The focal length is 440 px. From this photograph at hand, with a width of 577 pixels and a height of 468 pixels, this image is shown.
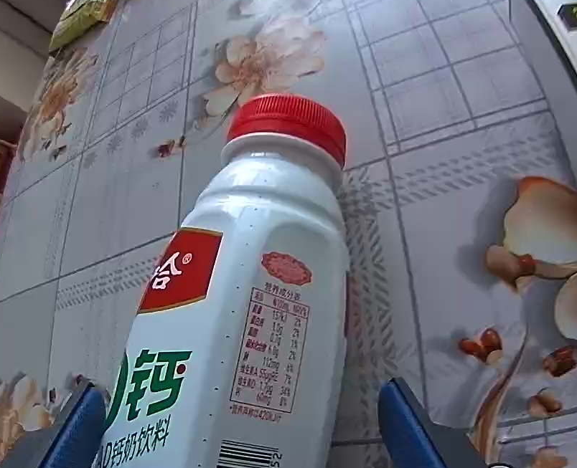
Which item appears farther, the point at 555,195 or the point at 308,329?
the point at 555,195

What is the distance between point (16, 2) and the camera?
96.4 centimetres

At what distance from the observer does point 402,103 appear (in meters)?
0.178

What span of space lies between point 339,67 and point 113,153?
0.534ft

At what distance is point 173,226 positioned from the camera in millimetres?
219

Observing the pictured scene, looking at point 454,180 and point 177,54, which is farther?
point 177,54

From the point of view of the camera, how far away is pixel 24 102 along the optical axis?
3.424 feet

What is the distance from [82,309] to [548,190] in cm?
24.0

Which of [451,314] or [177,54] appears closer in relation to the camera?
[451,314]

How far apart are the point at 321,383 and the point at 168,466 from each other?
4.1 centimetres

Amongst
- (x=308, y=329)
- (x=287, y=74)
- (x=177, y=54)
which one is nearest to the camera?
(x=308, y=329)

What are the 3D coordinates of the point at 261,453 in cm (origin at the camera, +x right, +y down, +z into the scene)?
(-0.5, 4.9, 9.0)

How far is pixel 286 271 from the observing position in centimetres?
10.7

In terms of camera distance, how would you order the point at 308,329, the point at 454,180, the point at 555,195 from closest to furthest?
the point at 308,329
the point at 555,195
the point at 454,180

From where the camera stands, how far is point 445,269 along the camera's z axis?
0.471ft

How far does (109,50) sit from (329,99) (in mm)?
266

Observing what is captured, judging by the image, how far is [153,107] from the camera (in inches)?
10.82

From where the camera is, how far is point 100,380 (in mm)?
204

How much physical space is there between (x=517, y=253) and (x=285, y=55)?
0.520 ft

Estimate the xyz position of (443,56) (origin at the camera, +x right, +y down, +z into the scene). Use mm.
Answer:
(69, -79, 176)

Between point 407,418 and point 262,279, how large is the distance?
4.8 cm

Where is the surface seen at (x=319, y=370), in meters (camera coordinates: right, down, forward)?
(0.008, 0.033, 0.104)

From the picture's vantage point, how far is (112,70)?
0.337m
